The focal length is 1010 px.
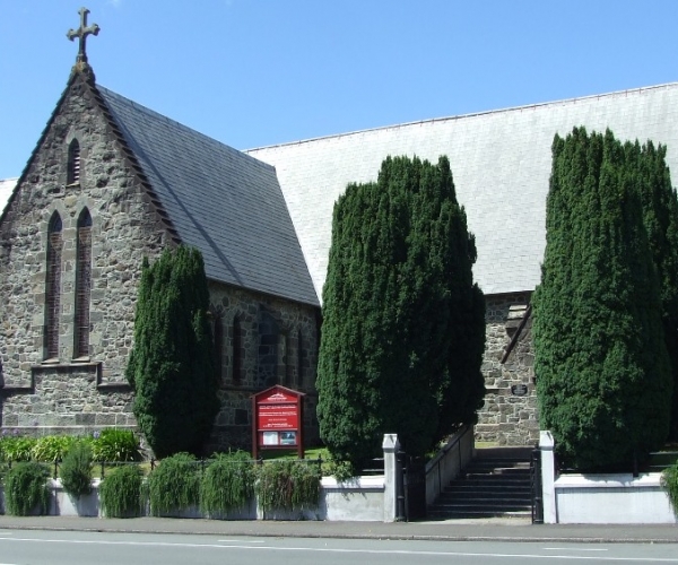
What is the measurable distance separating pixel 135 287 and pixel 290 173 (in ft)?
37.9

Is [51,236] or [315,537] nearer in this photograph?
[315,537]

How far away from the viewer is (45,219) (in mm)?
28078

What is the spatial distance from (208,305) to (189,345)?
4.03ft

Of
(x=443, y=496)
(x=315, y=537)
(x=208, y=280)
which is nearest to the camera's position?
(x=315, y=537)

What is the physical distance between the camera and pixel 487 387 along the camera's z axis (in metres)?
29.5

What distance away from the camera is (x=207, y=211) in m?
28.9

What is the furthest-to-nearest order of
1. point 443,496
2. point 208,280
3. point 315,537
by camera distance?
point 208,280, point 443,496, point 315,537

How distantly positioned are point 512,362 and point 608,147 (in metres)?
8.99

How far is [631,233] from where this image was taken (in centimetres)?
1959

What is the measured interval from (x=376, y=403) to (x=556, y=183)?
577 centimetres

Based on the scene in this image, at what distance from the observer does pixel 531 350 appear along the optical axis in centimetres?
2717

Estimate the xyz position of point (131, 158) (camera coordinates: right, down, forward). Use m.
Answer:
(-5.54, -3.31, 27.05)

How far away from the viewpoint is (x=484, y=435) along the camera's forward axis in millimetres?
29047

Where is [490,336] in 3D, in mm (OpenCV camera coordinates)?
(4490, 1586, 29891)

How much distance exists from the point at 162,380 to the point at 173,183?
6.97 metres

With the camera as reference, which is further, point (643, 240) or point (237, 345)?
point (237, 345)

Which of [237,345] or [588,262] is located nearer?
[588,262]

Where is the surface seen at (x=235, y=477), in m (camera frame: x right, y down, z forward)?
(-2.13, 4.02, 20.86)

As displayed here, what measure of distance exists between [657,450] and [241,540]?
8160 millimetres

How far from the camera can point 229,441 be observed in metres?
27.0

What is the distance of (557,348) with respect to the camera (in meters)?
19.5

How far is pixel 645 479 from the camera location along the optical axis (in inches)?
725
